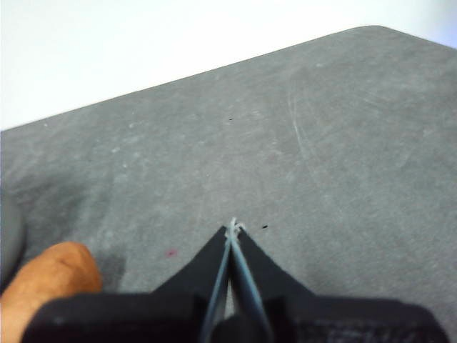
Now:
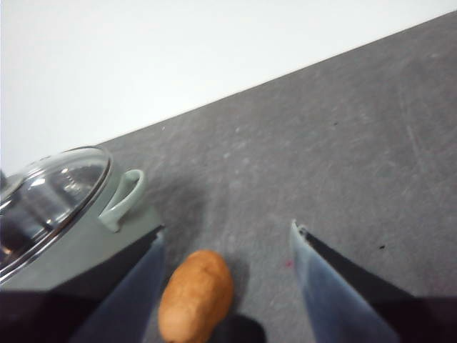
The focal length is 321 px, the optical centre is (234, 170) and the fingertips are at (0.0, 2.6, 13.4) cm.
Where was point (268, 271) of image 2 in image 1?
[147, 263]
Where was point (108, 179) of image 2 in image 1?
out of view
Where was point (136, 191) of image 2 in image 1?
out of view
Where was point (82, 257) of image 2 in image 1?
out of view
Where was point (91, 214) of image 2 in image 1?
out of view
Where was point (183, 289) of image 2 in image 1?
[28, 284]
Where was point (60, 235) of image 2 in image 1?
out of view
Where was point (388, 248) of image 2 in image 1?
[271, 227]
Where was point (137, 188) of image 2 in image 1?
out of view
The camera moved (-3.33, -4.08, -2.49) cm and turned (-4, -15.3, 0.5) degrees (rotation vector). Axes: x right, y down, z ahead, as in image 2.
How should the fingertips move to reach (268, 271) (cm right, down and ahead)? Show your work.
Same point in image 1: (147, 263)
Lens distortion: small
With the camera's turn undone = (147, 263) rotated by (4, 15.3, -0.5) degrees = (236, 237)
Shift in y = 237 - 271 = -34 px
Pixels from centre = 237 - 170 = 67 px
Depth = (focal length · move down - pixels from centre · move ahead) / shift = (321 · (-4.08) - 67 · (-2.49)) / (-34) = (-1309.68 - (-166.83)) / (-34) = -1142.85 / (-34) = 33.6 cm
Right of the camera = (x - centre x) · depth / focal length = (268 - 234) · 33.6 / 321 = 3.6 cm
Down from the camera = (y - centre y) · depth / focal length = (271 - 170) · 33.6 / 321 = 10.6 cm
Offset = (right, down, depth) - fingertips = (3.6, 10.6, 33.6) - (0.0, 2.6, 13.4) = (3.6, 8.0, 20.2) cm
Is that point where the fingertips would close? no
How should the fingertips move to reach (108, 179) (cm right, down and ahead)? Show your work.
Same point in image 1: out of view, so can't triangulate
Estimated depth ≈ 33.8 cm
Right of the camera = (x - centre x) · depth / focal length = (108 - 234) · 33.8 / 321 = -13.3 cm
Down from the camera = (y - centre y) · depth / focal length = (179 - 170) · 33.8 / 321 = 0.9 cm
Offset = (right, down, depth) - fingertips = (-13.3, 0.9, 33.8) - (0.0, 2.6, 13.4) = (-13.3, -1.7, 20.4) cm
Is that point where the fingertips would close? no
